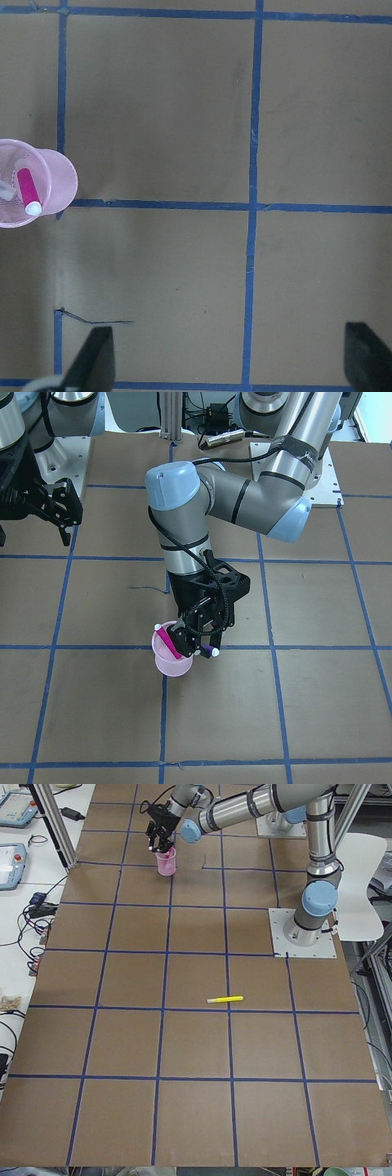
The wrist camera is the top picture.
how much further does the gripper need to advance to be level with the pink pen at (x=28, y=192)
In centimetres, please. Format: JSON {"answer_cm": 22.7}
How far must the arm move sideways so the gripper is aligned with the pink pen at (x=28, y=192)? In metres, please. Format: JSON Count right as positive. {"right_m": -0.184}
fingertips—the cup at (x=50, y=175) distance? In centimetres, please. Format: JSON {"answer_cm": 28.9}
